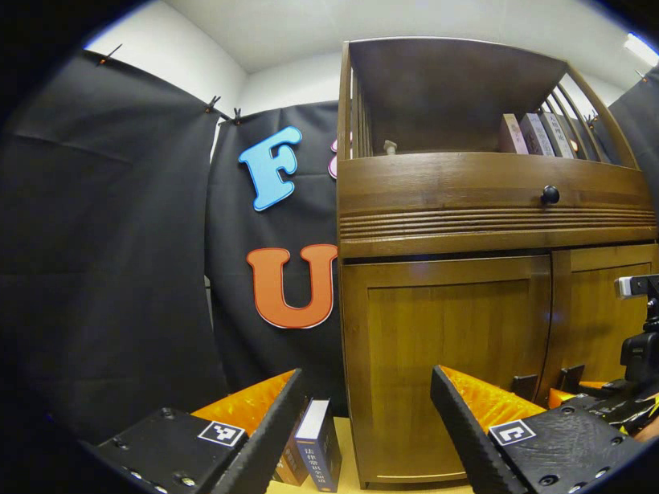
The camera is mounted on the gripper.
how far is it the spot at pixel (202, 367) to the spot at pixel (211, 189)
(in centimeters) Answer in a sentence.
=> As the crow flies, the spot at pixel (202, 367) to the spot at pixel (211, 189) is 61.6cm.
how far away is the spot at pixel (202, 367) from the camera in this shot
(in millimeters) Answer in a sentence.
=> In this image, the depth of the spot at pixel (202, 367) is roughly 595mm.
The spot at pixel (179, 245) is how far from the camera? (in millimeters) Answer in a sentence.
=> The range from the camera to the spot at pixel (179, 245) is 624mm.
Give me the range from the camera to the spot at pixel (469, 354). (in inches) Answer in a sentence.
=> From where the picture was taken, the spot at pixel (469, 354) is about 9.6in away.
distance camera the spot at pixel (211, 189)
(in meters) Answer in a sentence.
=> From the viewpoint of this photo, the spot at pixel (211, 189) is 0.771m away.
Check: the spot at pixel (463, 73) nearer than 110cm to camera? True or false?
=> True
